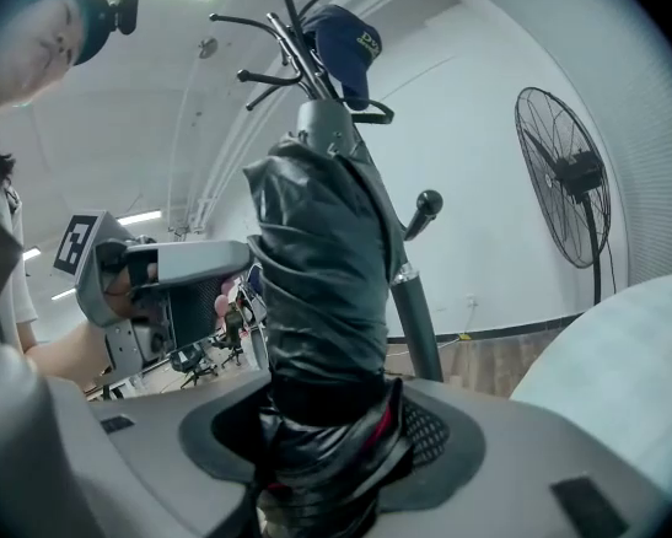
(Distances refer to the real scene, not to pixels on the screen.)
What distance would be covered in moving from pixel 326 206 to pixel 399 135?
1.724 metres

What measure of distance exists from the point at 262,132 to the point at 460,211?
261.5 cm

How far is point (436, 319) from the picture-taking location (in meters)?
1.531

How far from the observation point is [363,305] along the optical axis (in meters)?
0.085

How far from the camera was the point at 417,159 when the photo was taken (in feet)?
4.266

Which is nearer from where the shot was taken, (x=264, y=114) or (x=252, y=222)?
(x=264, y=114)

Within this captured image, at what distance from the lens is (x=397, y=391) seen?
8.1 cm

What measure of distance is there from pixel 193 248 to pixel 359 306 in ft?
0.448

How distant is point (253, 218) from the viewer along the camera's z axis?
114.50 inches

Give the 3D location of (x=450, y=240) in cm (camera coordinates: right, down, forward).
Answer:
(88.2, -23.0, 131.4)

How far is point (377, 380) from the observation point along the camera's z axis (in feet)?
0.277

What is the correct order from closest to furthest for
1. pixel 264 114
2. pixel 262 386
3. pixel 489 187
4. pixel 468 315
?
pixel 262 386, pixel 489 187, pixel 468 315, pixel 264 114

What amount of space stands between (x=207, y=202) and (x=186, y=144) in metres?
1.502

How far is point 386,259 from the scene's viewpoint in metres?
0.096

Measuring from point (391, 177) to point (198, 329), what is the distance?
5.499 feet

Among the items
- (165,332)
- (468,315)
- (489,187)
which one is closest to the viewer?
(165,332)

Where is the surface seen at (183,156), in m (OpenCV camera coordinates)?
(-2.207, -1.699, 2.027)

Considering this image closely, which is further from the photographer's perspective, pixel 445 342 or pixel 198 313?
pixel 445 342

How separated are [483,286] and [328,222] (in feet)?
5.358

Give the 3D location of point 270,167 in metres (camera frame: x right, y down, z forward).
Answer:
(-0.032, -0.050, 0.083)

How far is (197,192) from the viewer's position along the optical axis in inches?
117.26

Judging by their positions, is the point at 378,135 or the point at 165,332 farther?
the point at 378,135

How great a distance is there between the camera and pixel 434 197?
0.134m
